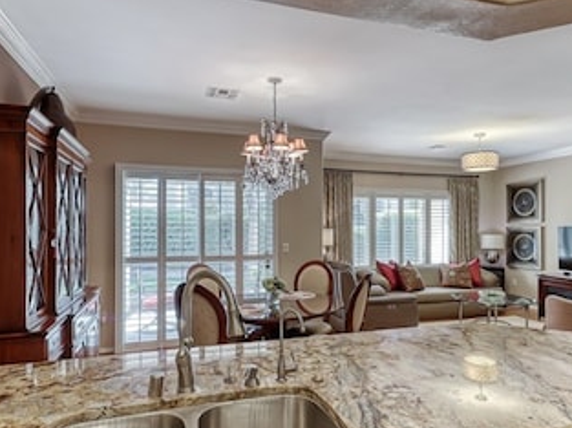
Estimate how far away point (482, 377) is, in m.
1.668
